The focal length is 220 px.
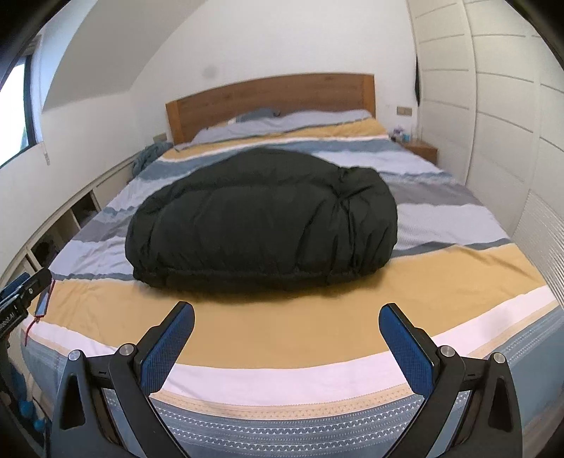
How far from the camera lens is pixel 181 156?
1355 millimetres

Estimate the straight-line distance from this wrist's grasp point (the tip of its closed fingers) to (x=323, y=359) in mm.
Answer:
177

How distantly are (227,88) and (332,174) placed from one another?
173.4 centimetres

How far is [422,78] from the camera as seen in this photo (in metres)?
1.29

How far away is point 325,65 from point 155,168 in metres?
1.57

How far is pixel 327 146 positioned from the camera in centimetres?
109.0

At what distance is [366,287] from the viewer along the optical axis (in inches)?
13.24

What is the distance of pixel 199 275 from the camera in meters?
0.32

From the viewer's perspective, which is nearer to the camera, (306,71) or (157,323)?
(157,323)

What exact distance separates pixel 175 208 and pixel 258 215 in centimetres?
16.1

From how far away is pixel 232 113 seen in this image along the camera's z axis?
161.8 centimetres

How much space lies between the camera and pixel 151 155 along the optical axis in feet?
5.13

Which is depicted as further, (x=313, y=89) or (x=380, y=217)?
(x=313, y=89)

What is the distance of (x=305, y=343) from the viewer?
0.899ft

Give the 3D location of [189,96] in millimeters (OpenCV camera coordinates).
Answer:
(-881, -1300, 1499)

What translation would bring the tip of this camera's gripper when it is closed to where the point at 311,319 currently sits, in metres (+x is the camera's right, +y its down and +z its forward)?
(0.035, 0.079, 0.175)

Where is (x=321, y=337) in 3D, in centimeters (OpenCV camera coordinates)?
(4.8, 13.5, 27.9)

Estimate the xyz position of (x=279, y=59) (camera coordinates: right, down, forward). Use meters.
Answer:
(-0.065, -1.535, 1.359)

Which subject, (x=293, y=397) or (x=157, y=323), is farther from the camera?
(x=157, y=323)

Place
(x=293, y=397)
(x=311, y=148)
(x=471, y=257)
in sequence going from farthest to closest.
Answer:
(x=311, y=148)
(x=471, y=257)
(x=293, y=397)

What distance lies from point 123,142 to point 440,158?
9.596ft

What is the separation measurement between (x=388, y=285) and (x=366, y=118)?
1.48 meters

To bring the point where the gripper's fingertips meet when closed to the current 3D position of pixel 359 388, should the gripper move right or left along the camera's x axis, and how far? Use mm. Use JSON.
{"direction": "right", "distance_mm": 88}

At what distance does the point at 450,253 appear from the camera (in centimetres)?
36.5

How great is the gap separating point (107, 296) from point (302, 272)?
45.4 cm

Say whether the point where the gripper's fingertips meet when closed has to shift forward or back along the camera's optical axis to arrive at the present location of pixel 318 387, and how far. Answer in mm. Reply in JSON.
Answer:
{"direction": "forward", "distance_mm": 93}

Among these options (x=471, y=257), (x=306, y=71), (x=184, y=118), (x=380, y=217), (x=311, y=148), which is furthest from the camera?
(x=184, y=118)
